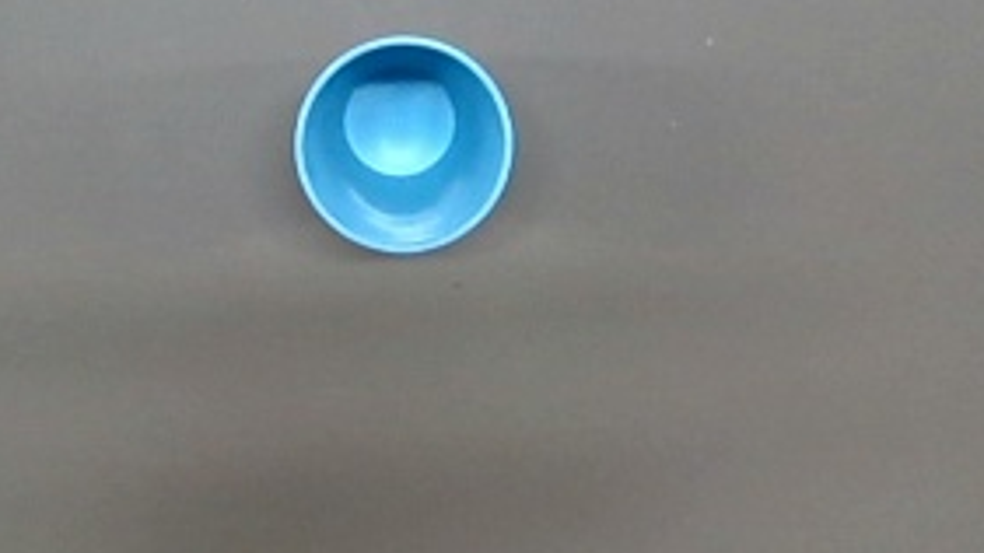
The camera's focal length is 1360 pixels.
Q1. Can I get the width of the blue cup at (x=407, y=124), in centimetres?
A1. About 9.0 cm

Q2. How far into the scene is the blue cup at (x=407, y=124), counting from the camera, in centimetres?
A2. About 58.1 cm

